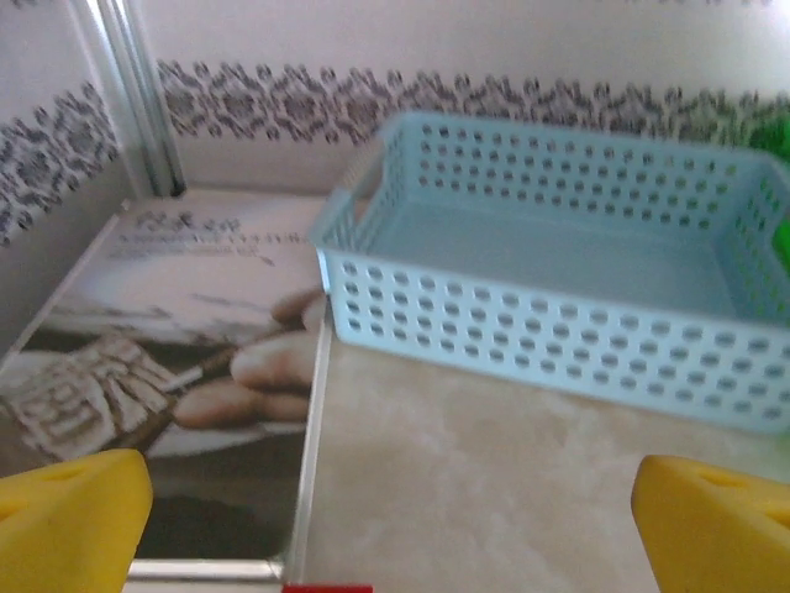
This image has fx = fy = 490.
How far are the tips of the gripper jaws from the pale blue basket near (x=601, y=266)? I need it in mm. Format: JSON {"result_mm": 337}
